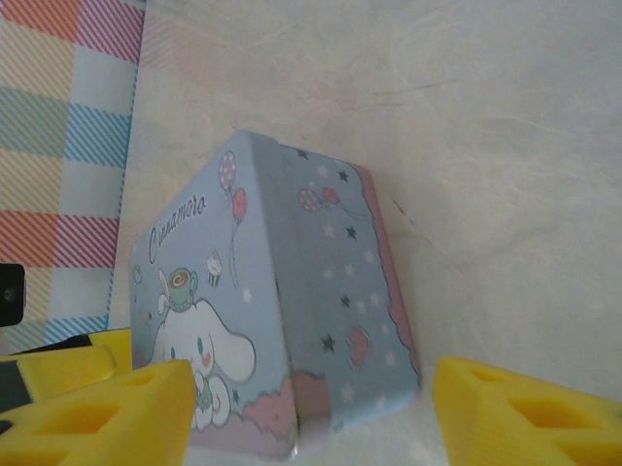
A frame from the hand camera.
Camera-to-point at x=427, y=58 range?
18.0 centimeters
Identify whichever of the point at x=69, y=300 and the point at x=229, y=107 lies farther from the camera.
The point at x=69, y=300
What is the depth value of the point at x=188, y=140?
39.8 centimeters
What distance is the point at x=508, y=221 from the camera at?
14.7 centimeters
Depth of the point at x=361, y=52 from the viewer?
21.3 centimeters
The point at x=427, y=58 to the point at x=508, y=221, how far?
8.8 centimeters
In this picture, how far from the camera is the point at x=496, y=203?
15.2 centimeters
